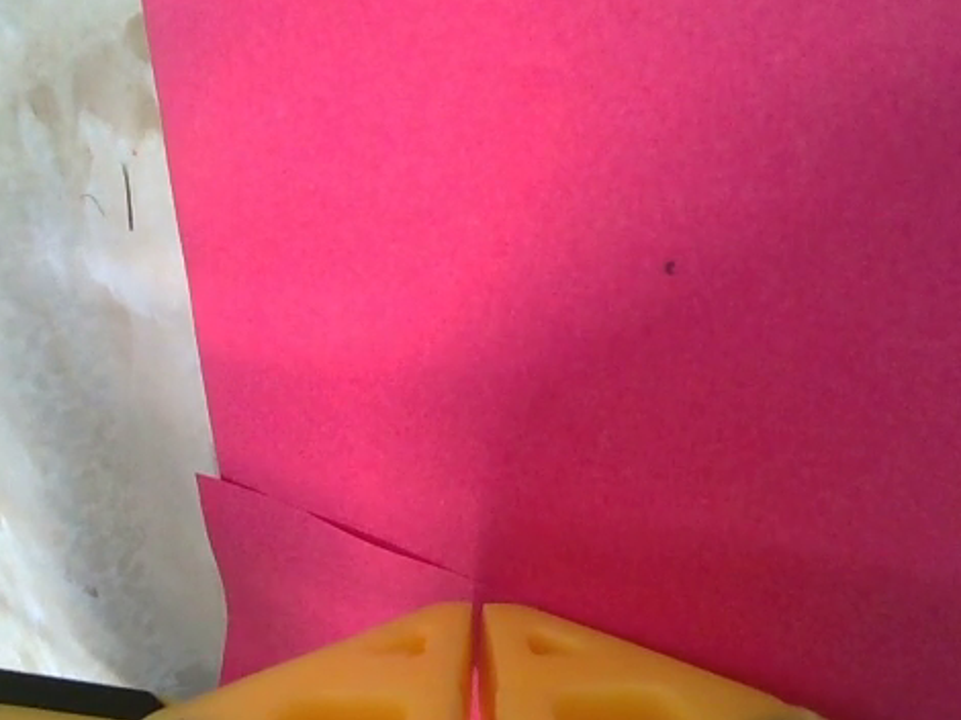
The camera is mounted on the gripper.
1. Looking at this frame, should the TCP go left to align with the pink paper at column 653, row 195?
no
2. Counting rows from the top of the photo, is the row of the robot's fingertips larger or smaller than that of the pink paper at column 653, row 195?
larger
